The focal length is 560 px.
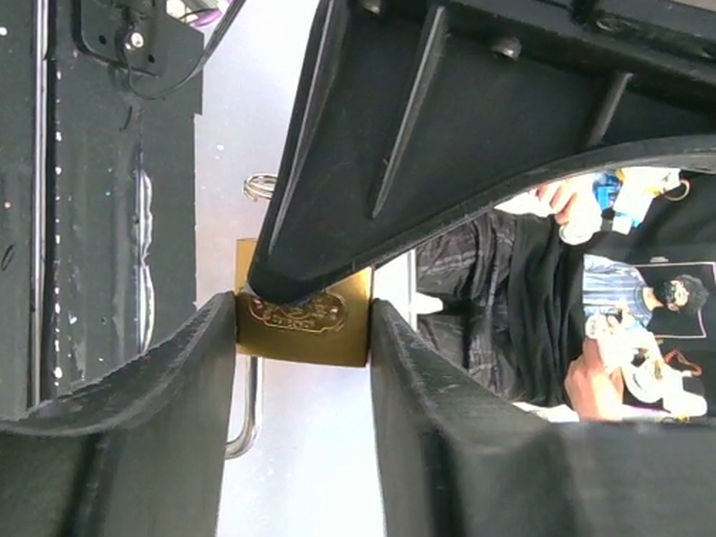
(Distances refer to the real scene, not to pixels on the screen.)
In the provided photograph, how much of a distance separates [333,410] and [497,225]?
0.538 m

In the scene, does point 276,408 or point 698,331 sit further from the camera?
point 698,331

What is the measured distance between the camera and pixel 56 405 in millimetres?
75

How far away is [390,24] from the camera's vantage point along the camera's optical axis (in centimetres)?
11.9

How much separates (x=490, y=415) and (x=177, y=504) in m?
0.045

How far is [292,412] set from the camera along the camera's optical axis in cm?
54.5

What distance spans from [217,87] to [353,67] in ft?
1.169

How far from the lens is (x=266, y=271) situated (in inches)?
5.29

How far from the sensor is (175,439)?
0.077 meters

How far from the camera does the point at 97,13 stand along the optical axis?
13.26 inches

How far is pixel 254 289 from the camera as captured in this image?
136mm

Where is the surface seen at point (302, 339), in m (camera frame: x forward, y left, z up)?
(0.138, 0.014, -0.018)

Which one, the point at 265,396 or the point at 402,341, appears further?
the point at 265,396

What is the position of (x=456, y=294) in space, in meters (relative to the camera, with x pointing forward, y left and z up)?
(1.011, -0.174, -0.045)

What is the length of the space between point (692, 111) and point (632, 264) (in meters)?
0.937

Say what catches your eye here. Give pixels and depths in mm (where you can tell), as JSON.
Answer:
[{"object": "brass padlock", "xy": [301, 312], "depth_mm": 138}, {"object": "shackle", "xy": [246, 412]}]

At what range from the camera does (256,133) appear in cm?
49.1

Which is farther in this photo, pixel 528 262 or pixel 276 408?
pixel 528 262
